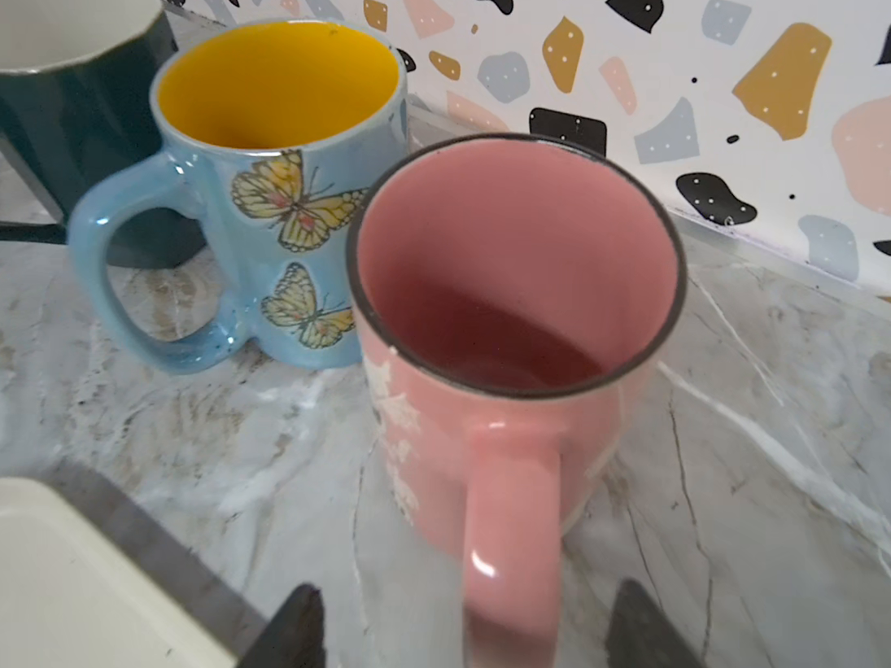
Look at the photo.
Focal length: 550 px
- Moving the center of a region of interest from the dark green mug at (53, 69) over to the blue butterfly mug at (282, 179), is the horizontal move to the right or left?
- Right
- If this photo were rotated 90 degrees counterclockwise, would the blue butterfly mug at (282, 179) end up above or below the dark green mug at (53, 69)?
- Above
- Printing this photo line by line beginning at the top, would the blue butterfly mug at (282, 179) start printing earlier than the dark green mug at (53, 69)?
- No
